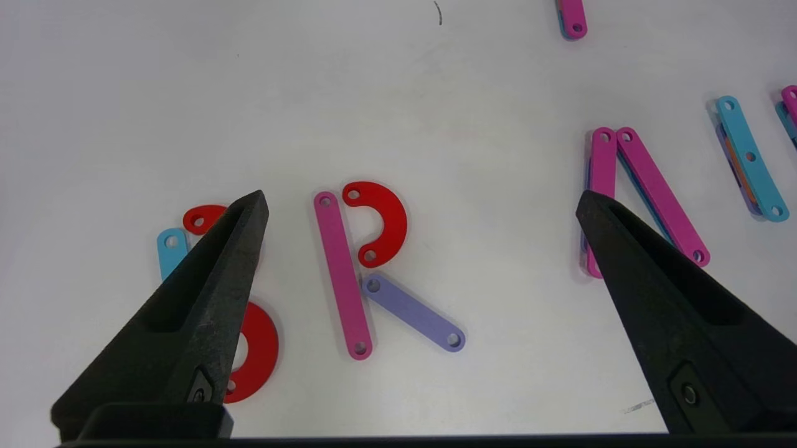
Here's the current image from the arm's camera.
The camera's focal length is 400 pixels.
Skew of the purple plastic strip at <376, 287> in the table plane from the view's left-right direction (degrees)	34
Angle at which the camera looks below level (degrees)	75
